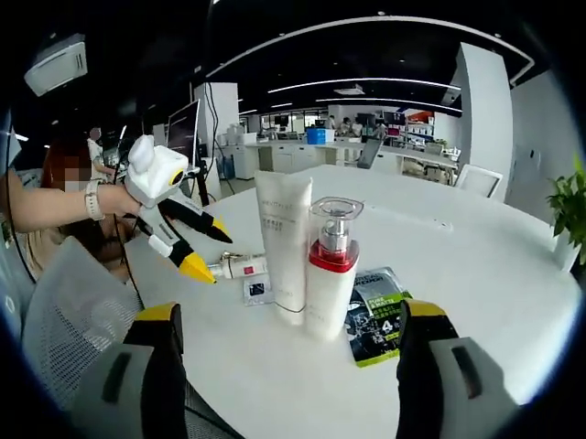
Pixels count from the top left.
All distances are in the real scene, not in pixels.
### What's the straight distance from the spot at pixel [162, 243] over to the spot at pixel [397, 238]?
around 43.6 centimetres

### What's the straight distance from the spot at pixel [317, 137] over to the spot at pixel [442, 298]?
around 279.1 centimetres

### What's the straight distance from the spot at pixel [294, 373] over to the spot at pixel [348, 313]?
around 10.8 centimetres

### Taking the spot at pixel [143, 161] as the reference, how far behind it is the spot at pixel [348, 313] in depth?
around 6.5 centimetres

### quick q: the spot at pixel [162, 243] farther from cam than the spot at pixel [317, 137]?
no

